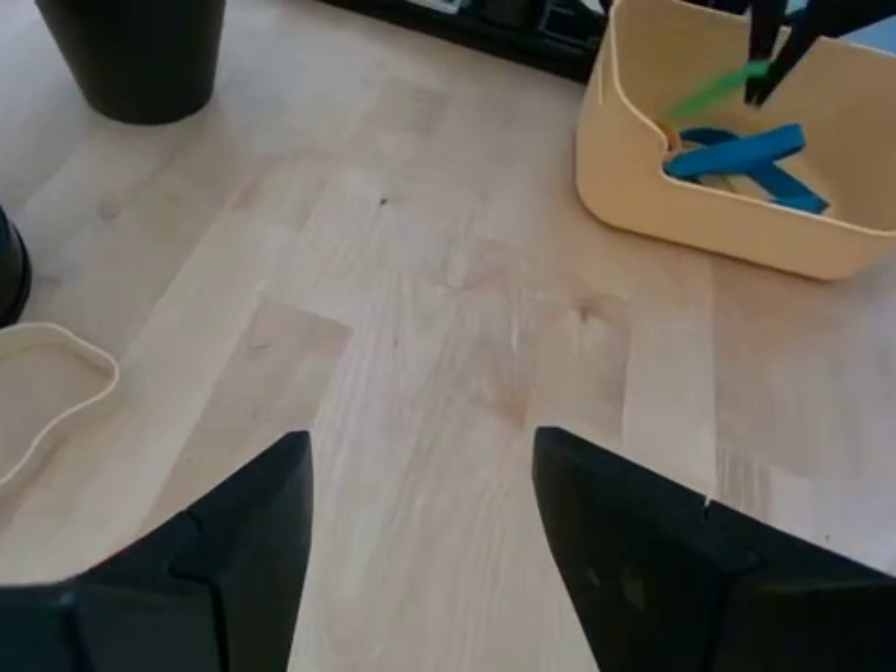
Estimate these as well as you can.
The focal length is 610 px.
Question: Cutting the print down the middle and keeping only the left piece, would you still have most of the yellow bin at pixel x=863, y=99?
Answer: No

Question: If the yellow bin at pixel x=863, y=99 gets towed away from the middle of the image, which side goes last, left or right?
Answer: Left

